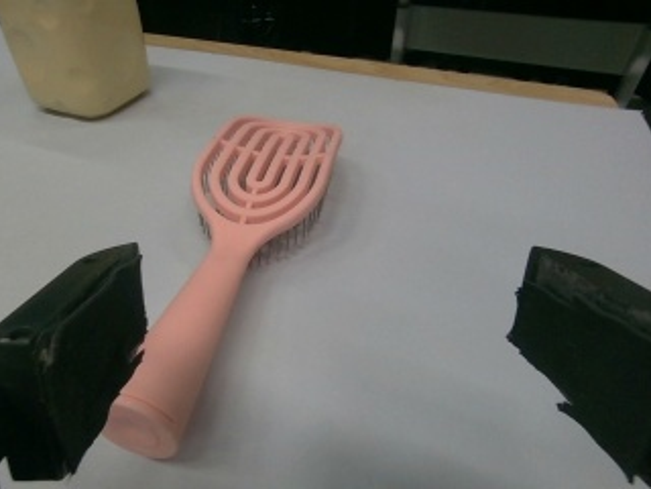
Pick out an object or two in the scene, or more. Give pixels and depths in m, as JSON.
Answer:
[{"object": "hairbrush", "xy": [234, 255], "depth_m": 0.201}]

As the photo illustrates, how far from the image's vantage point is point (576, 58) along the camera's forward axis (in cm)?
153.6

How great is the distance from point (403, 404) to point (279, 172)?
0.134 m

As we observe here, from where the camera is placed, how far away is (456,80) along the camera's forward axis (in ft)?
1.585

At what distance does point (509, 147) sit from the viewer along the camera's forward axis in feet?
1.092

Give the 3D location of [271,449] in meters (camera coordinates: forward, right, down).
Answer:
(0.159, -0.020, 0.074)

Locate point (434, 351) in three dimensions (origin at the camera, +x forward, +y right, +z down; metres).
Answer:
(0.195, 0.046, 0.046)

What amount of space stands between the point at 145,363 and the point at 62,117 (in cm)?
29.8

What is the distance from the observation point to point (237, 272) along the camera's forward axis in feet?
0.638

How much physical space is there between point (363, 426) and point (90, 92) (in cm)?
31.2

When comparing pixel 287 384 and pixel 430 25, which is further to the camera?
pixel 430 25

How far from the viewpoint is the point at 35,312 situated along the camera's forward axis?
0.062m

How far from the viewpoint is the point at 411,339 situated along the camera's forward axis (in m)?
0.199

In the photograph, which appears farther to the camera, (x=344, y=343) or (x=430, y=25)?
(x=430, y=25)

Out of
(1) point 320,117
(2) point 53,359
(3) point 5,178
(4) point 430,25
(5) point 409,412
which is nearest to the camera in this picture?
(2) point 53,359

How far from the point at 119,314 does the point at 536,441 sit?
0.157 metres

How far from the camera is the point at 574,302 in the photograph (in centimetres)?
8.0

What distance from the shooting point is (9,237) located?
0.772 ft
